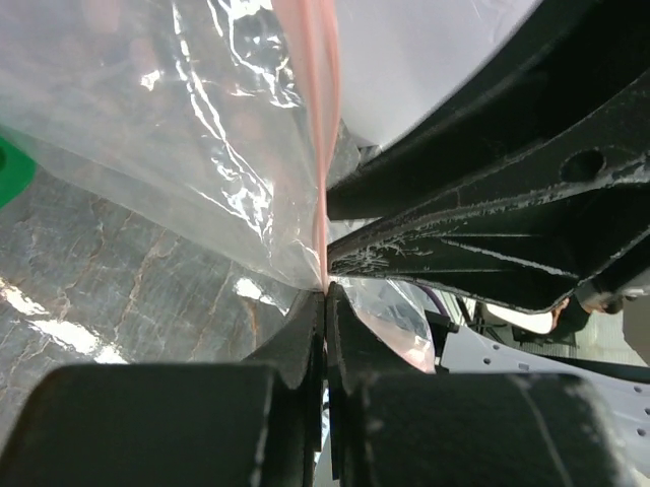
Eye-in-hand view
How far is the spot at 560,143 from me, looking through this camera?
98 millimetres.

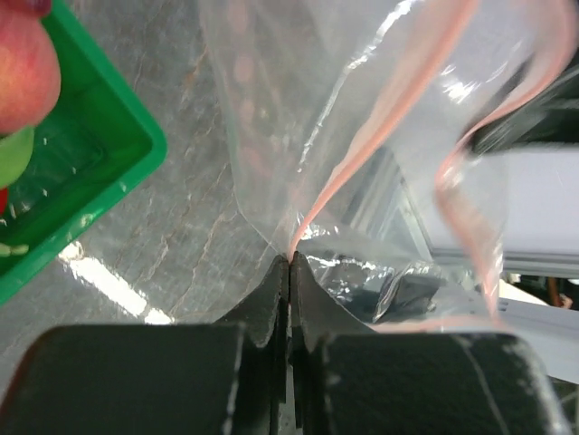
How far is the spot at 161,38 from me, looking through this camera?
313 millimetres.

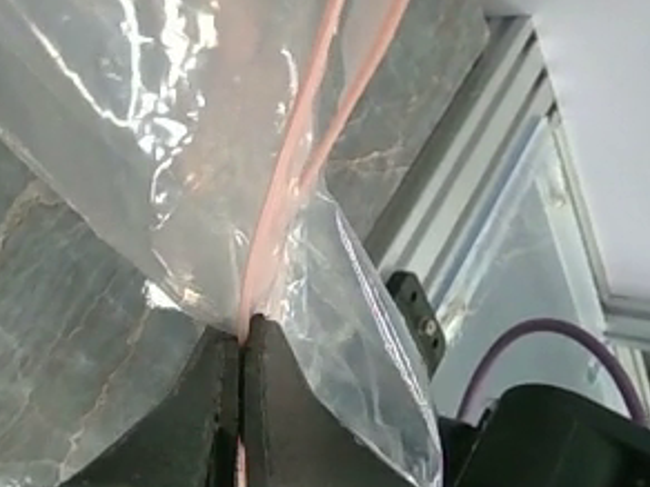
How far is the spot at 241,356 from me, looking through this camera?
126 millimetres.

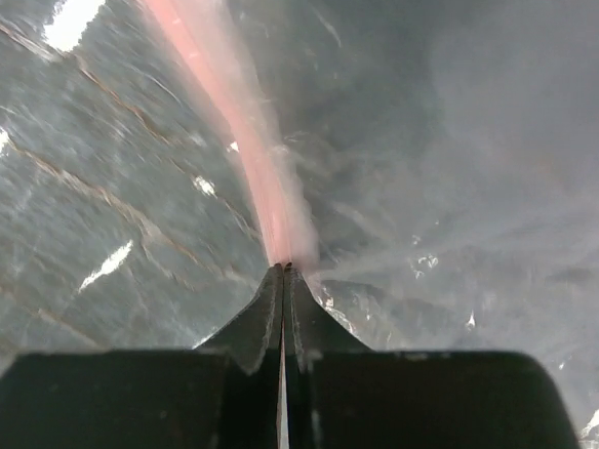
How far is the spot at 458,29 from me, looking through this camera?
113 millimetres.

